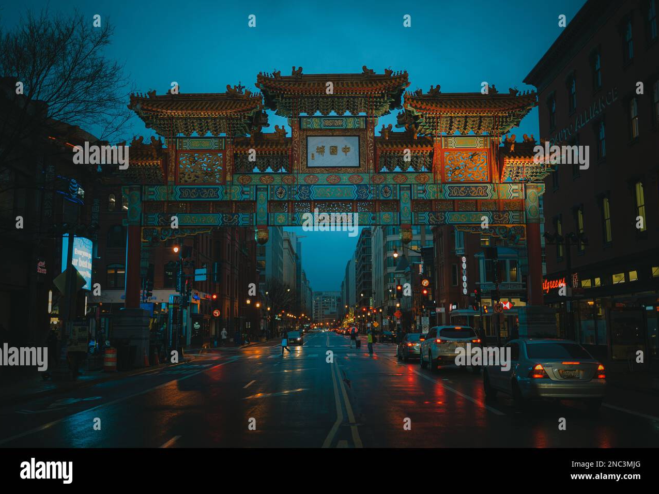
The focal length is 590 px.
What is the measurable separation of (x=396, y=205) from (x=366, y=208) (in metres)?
1.39

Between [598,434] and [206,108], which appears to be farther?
[206,108]

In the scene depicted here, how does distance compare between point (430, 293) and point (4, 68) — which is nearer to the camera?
point (4, 68)

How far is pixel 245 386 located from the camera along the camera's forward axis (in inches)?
781

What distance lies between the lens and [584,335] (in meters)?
36.6

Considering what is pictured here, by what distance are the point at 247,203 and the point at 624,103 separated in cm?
1977

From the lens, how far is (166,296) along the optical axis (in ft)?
182

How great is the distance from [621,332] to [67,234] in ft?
77.0

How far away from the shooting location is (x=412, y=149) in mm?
26885

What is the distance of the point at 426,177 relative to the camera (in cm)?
2668

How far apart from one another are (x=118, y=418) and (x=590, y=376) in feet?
33.9

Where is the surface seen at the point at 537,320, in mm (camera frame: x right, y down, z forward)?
(9169, 3241, 26066)

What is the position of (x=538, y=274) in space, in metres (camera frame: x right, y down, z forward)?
(9.55, 1.26, 27.08)

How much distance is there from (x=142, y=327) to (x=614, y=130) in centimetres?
2622

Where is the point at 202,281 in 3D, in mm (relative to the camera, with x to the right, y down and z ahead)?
(-13574, 3721, 63268)

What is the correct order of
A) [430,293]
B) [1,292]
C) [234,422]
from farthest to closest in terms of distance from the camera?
[430,293] > [1,292] > [234,422]

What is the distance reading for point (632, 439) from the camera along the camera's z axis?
10142 millimetres

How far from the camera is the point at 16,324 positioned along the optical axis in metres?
25.8

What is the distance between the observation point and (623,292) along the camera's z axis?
30.4 meters

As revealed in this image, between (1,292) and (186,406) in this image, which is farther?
(1,292)

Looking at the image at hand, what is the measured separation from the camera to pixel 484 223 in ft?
87.2

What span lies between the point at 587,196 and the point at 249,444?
31037mm
